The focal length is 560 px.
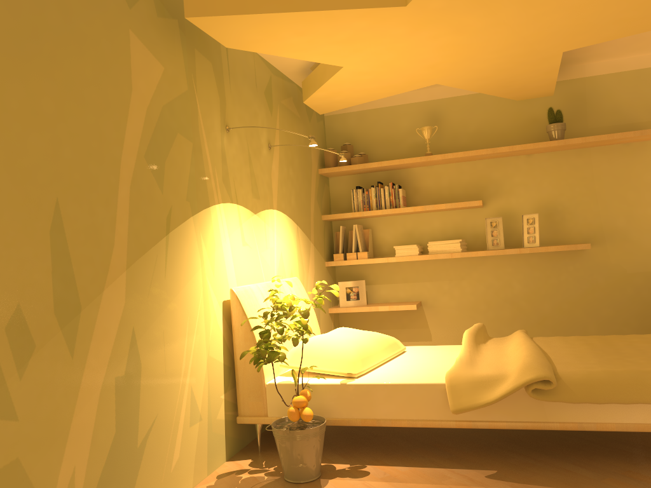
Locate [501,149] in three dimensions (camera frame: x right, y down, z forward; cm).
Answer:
(138, -74, 440)

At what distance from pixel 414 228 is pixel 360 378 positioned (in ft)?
7.37

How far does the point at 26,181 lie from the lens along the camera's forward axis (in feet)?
5.95

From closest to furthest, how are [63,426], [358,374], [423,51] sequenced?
[63,426], [358,374], [423,51]

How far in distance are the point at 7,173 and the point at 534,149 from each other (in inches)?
148

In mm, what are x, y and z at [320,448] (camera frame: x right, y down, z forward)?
(-22, 948, 2608)

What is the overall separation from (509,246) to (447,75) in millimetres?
1644

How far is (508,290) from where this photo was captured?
467cm

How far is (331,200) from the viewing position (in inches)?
202

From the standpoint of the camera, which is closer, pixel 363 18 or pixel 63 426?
pixel 63 426

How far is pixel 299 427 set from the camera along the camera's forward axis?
2.60 m

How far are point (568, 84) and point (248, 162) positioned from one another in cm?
277

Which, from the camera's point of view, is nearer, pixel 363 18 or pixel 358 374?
pixel 363 18

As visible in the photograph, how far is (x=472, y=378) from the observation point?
2.62 meters

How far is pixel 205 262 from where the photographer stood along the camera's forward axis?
9.41ft

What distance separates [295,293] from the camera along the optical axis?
3773mm

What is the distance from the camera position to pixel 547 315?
4.58 m

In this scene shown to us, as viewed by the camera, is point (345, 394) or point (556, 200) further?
point (556, 200)

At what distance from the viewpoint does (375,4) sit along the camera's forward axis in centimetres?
261

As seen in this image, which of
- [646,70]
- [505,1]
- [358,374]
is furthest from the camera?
[646,70]

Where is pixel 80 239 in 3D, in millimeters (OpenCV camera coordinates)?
(-881, -17, 2028)

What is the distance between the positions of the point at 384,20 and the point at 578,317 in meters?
2.99

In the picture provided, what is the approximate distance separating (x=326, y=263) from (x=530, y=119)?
6.77 ft
